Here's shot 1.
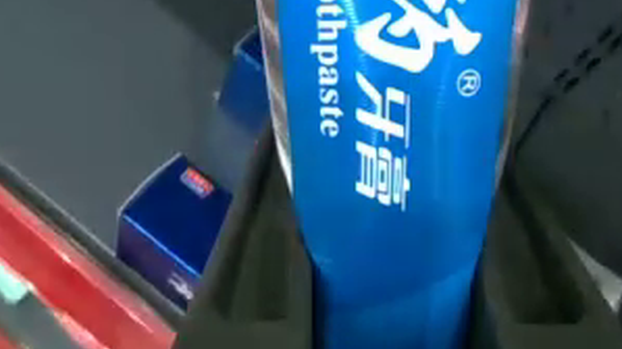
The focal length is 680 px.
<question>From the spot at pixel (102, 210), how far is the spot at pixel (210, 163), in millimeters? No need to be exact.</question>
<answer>approx. 62 mm</answer>
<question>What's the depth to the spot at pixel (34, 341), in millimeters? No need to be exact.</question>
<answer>approx. 680 mm</answer>
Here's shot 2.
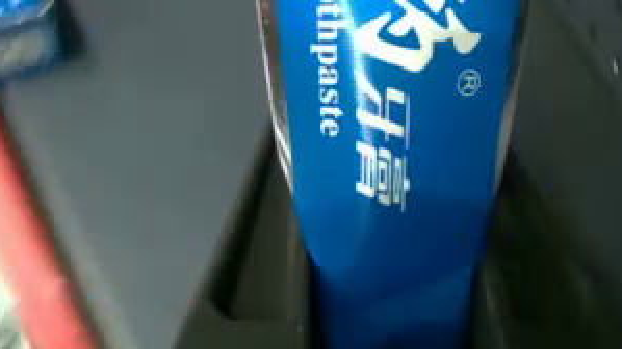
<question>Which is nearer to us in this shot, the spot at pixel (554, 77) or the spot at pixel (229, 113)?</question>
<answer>the spot at pixel (229, 113)</answer>
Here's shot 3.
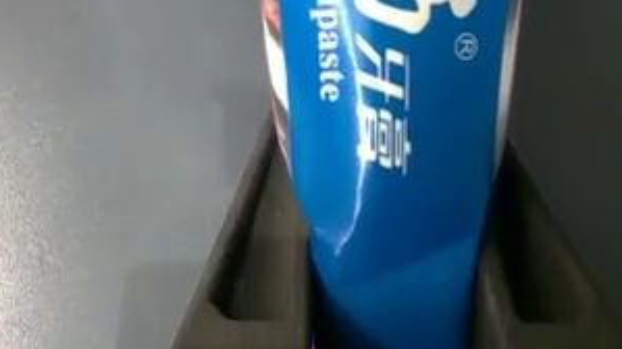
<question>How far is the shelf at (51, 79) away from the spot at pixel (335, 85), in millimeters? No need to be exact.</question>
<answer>approx. 84 mm</answer>
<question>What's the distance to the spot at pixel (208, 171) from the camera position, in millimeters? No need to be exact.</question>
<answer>approx. 146 mm</answer>
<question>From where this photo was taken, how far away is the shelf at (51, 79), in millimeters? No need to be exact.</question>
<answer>approx. 142 mm</answer>
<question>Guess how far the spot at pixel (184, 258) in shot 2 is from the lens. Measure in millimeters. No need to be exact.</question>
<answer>approx. 284 mm</answer>
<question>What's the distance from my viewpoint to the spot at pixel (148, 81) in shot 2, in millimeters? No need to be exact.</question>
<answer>approx. 310 mm</answer>
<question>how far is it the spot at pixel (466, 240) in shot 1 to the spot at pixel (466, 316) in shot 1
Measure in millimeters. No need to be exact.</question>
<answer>approx. 12 mm</answer>
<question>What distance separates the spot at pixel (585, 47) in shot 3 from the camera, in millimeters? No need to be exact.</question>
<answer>approx. 180 mm</answer>
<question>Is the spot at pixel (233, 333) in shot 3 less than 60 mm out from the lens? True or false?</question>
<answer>false</answer>
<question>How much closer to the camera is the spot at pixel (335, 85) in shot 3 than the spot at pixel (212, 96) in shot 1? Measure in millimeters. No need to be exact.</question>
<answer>311 mm</answer>
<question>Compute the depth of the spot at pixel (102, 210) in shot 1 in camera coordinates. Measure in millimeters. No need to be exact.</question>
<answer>approx. 337 mm</answer>
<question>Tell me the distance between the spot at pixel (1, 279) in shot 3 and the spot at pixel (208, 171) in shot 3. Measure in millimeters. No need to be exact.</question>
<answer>approx. 44 mm</answer>
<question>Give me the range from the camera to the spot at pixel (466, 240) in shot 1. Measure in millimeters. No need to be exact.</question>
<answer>approx. 87 mm</answer>
